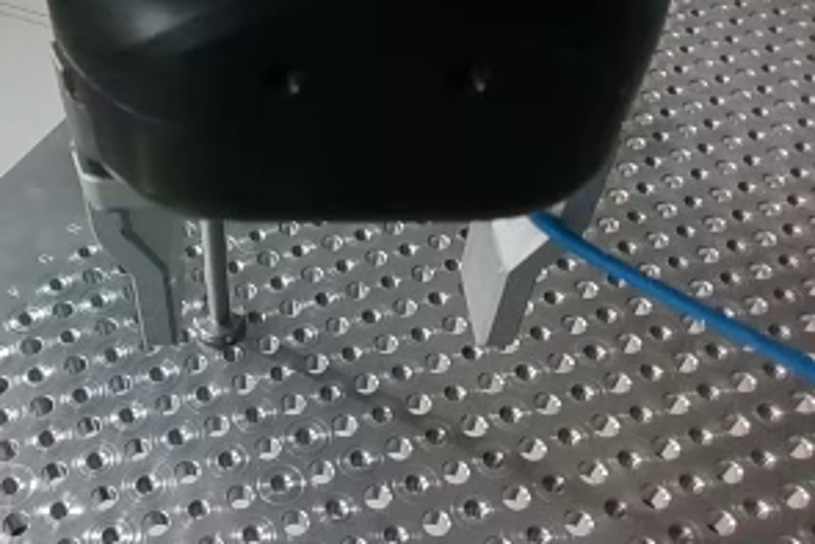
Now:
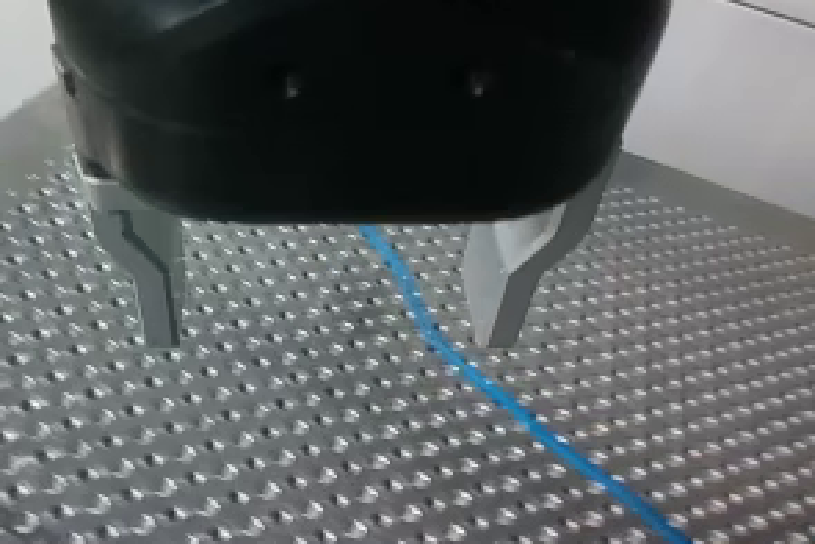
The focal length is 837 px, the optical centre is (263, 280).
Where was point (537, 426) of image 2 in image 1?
out of view
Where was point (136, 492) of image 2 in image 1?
[419, 331]
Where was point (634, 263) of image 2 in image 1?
out of view
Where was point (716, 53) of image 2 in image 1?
out of view
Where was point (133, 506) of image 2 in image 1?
[418, 344]
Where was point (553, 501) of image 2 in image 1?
out of view
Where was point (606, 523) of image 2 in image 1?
out of view
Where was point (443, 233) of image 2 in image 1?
[739, 31]
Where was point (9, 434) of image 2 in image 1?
[279, 279]
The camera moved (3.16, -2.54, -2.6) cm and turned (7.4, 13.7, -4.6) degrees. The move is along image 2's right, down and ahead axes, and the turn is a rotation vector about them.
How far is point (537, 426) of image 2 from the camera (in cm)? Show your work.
In image 1: out of view, so can't triangulate
Depth ≈ 42.8 cm
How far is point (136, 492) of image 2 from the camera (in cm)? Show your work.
In image 1: (419, 331)
Lens distortion: small
Without the rotation = (419, 331) rotated by (-7.4, -13.7, 4.6) degrees = (209, 444)
Shift in x = 209 - 136 = 73 px
Pixels from centre = 209 - 263 = -54 px
Depth = (focal length × move right - pixels from centre × move ahead) / shift = (837 × 3.16 - (-54) × (-2.6)) / 73 = (2644.92 - 140.4) / 73 = 2504.52 / 73 = 34.3 cm
